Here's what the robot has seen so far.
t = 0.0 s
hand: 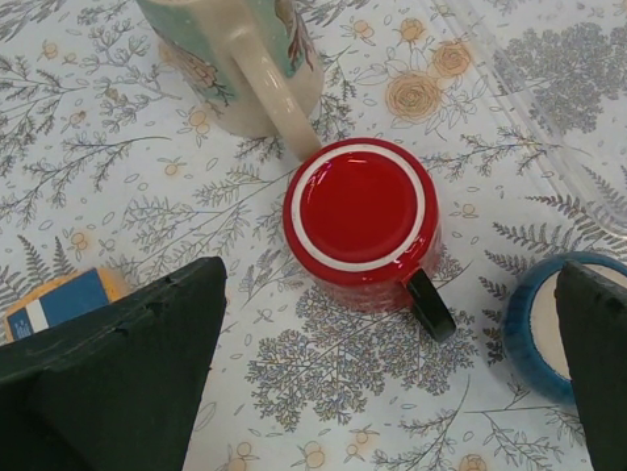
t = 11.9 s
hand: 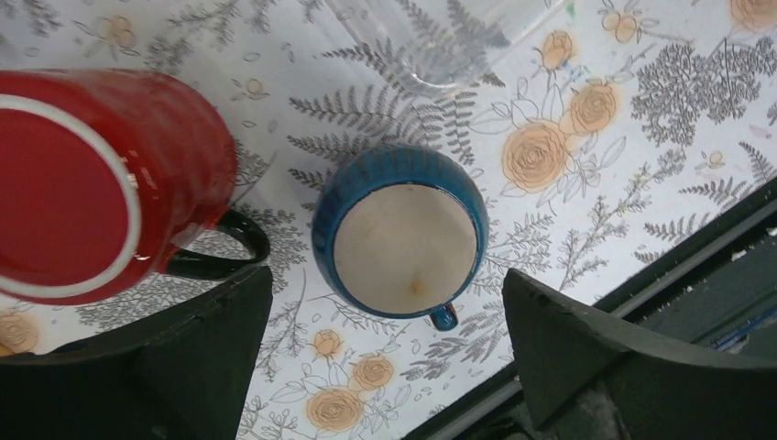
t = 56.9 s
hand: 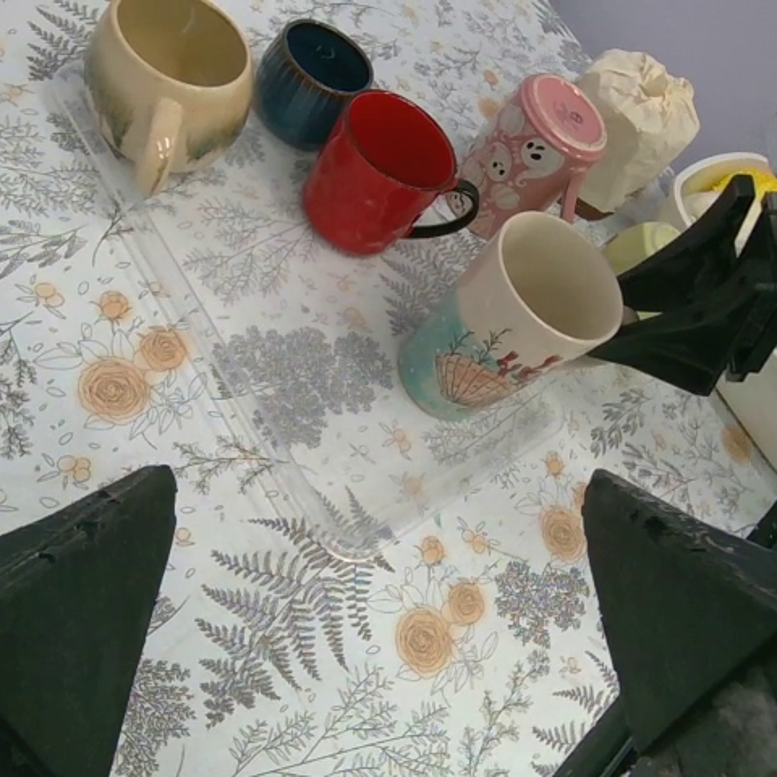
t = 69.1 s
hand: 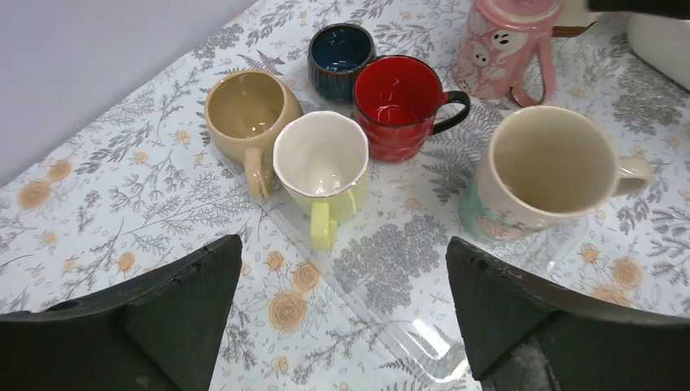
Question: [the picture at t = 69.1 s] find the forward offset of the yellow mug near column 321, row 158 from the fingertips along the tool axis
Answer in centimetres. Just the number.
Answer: 16.1

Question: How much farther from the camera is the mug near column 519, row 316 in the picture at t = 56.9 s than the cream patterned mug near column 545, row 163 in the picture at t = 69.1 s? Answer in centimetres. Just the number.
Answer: 8.7

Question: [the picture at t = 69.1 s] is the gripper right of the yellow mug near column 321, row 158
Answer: Yes.

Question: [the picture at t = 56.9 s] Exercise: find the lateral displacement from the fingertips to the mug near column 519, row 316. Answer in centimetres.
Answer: 7.7 to the right

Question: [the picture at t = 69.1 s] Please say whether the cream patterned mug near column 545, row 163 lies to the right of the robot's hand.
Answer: Yes.

